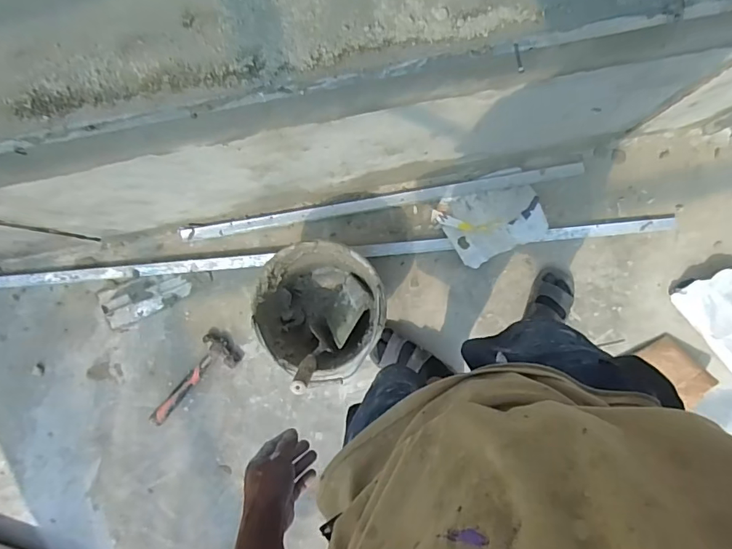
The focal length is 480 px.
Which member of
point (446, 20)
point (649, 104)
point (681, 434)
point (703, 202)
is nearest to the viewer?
point (681, 434)

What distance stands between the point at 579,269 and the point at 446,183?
40.0cm

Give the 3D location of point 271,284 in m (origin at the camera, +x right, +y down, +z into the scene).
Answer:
(-0.205, 0.022, 1.076)

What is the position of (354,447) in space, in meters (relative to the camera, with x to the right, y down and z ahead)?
(-0.010, 0.167, 0.464)

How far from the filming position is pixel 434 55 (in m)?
0.481

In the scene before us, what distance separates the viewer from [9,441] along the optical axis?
1.256 m

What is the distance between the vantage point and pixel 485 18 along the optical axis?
18.62 inches

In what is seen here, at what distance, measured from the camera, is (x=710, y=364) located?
1.162 meters

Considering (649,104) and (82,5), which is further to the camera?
(649,104)

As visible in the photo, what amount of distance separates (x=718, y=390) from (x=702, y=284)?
267mm

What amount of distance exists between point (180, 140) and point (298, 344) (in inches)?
23.95

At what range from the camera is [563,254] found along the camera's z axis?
1.196 metres

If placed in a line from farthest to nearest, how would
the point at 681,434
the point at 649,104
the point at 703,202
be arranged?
the point at 703,202
the point at 649,104
the point at 681,434

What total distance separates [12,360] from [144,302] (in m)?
0.365

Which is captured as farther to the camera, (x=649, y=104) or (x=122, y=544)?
(x=122, y=544)

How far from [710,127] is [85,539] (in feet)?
6.125

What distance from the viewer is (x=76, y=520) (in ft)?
4.092

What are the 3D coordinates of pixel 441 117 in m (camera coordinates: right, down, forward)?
(0.128, -0.259, 0.796)

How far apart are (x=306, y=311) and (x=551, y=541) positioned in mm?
1017

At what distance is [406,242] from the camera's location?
1.213 metres

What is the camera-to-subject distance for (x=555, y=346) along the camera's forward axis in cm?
64.4

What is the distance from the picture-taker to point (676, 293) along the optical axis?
114.6 cm

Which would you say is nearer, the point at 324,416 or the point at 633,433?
the point at 633,433
